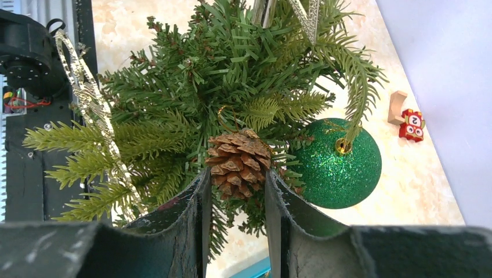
Query: gripper right or left of the green ball?
A. left
B. right
Result: A. left
Query: Left or right: which way does the green ball travel to reach the pine cone in this shot?
A. right
B. left
Result: B. left
